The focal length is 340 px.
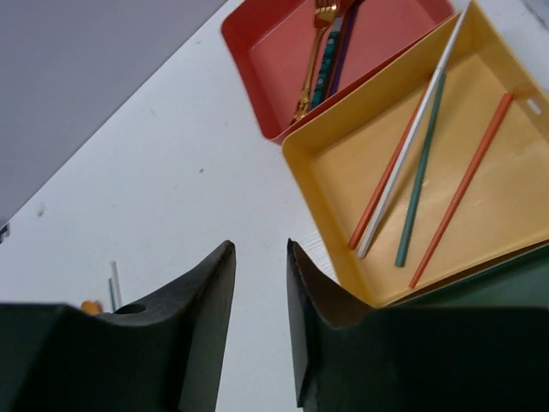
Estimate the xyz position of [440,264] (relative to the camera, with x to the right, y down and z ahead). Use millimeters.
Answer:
(149, 48, 300)

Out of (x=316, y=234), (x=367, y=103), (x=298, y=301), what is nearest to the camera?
(x=298, y=301)

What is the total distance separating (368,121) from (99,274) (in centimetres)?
50.4

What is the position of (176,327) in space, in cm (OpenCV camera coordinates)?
(-1.9, 2.2, 6.5)

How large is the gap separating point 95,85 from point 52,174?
269mm

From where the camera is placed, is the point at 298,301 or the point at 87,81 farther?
the point at 87,81

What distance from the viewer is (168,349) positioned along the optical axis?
2.36 inches

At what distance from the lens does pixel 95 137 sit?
0.636m

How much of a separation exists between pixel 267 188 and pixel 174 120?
0.706ft

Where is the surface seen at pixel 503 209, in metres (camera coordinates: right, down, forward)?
(0.193, -0.002, 0.280)

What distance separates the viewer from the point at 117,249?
1.833 feet

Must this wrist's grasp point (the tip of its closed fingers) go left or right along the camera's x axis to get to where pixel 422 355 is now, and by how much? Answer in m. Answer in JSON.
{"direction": "right", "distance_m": 0.020}

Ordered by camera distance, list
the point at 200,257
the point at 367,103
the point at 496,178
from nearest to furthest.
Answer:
the point at 496,178
the point at 367,103
the point at 200,257

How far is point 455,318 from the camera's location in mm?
33

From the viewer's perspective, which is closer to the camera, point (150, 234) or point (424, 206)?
point (424, 206)

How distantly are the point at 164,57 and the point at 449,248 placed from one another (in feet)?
1.659

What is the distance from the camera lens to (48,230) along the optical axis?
0.691 meters

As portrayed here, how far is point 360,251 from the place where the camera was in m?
0.338

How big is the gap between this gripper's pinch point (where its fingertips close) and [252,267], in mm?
267

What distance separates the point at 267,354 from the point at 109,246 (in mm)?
347

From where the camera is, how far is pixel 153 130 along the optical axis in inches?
21.57

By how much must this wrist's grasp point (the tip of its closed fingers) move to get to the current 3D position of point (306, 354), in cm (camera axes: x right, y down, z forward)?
(1.3, 1.4, -7.7)

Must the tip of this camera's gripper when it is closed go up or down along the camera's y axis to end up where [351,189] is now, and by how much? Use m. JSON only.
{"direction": "up", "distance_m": 0.040}

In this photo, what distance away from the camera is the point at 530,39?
0.289m

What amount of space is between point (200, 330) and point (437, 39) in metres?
0.309

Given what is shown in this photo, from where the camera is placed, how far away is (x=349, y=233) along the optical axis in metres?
0.349

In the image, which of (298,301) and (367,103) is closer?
(298,301)
